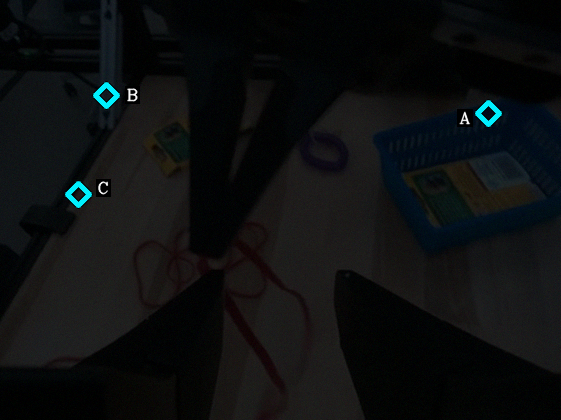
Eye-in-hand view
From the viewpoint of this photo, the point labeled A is 39.8cm away.
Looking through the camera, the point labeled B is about 49.3cm away.
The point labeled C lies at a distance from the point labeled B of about 14.0cm.
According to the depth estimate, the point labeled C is 43.4cm from the camera.
